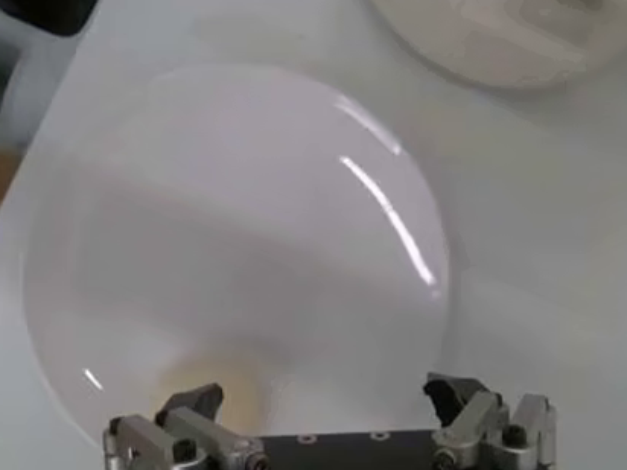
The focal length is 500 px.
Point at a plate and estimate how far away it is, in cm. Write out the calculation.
Location: (236, 257)
Endpoints: (25, 259), (445, 242)
Size in the image = √((445 − 25)² + (259 − 242)²) = 420 px
True size ≈ 31.3 cm
Depth = focal length × true size / size in the image = 500 × 31.3 / 420 = 37.3 cm
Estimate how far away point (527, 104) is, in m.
0.44
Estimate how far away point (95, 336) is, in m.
0.37
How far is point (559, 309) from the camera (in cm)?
42.8
